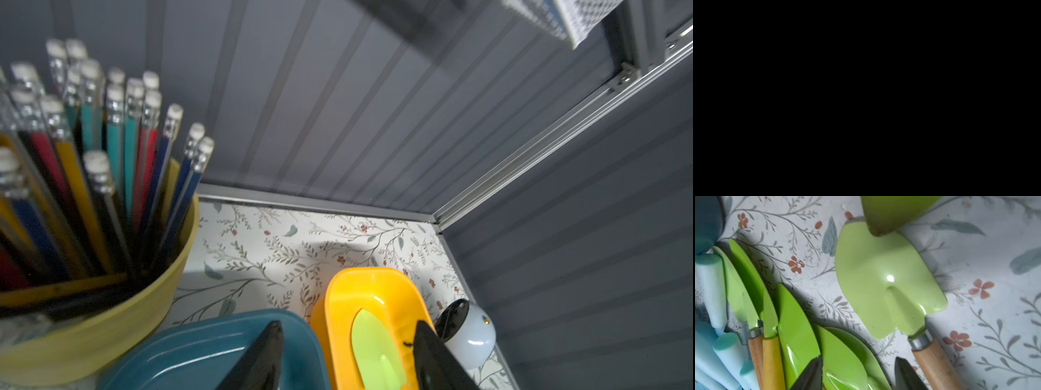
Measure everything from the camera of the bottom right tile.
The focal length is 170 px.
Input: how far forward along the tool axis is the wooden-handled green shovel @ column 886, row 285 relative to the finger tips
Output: 0.063 meters
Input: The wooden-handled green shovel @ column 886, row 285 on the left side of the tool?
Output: nope
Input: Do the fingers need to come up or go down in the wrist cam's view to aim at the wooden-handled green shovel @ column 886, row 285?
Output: up
